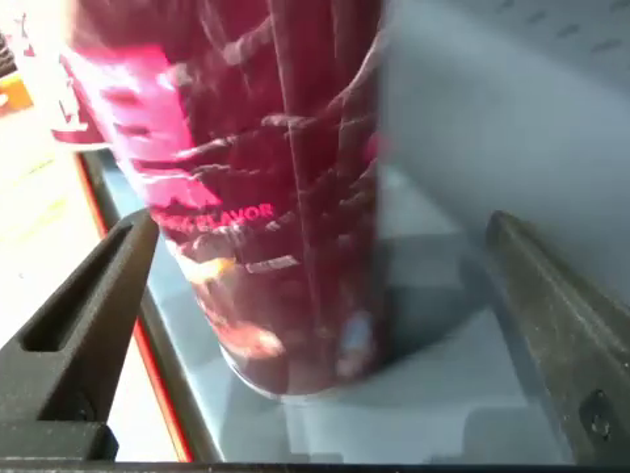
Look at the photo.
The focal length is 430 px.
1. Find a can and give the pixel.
[269, 197]
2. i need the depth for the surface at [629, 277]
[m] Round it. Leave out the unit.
0.19
